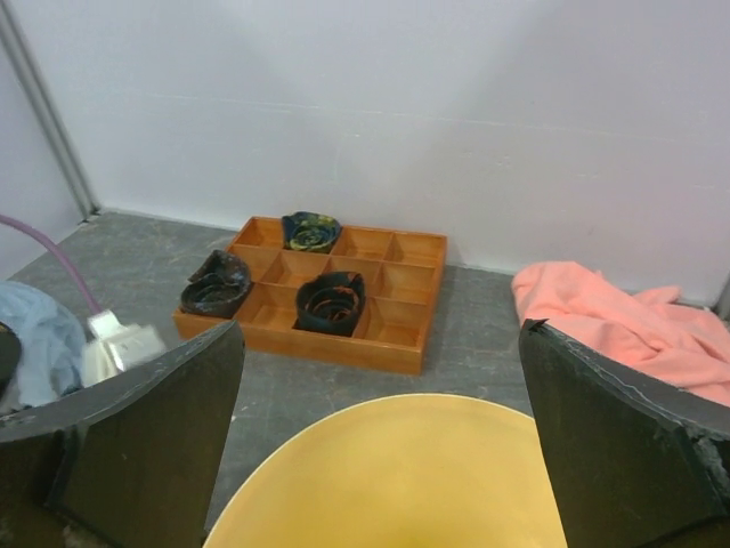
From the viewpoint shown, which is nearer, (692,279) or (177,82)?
(692,279)

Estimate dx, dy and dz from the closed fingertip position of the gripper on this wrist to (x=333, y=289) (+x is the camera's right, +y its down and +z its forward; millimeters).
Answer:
(-47, 4, 536)

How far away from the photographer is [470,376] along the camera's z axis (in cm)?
63.0

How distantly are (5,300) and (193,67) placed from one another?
17.29 inches

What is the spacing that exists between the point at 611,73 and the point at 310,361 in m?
0.534

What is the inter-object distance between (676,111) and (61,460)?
0.726 meters

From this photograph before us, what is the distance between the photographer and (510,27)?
613 mm

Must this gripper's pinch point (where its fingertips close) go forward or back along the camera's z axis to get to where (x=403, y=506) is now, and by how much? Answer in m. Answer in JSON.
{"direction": "forward", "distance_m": 0.177}

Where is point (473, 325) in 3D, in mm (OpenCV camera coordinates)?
(157, 75, 702)

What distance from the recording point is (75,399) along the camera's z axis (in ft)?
0.294

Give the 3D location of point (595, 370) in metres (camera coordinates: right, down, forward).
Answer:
(0.047, 0.020, 0.098)

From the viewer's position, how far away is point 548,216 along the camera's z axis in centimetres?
74.0

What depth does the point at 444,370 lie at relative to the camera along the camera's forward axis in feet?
2.096

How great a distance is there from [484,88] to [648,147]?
232 mm

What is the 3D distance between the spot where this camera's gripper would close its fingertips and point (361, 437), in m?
0.185

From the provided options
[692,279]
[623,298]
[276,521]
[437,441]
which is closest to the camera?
[276,521]

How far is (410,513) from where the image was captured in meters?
0.327

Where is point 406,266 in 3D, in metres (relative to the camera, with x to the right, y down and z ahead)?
(0.064, -0.011, 0.745)

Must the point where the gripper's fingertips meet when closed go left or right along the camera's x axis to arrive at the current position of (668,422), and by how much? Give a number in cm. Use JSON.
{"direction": "right", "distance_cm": 4.1}

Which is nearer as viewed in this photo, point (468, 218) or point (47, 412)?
point (47, 412)

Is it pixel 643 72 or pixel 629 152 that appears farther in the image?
pixel 629 152

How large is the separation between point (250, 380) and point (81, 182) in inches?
25.79

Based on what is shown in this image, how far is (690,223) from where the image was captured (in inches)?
26.55

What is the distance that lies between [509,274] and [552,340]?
0.692 m

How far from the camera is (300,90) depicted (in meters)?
0.757

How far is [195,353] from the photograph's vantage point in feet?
0.379

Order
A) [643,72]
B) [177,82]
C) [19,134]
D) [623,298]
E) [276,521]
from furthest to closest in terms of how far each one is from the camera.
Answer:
[19,134]
[177,82]
[623,298]
[643,72]
[276,521]
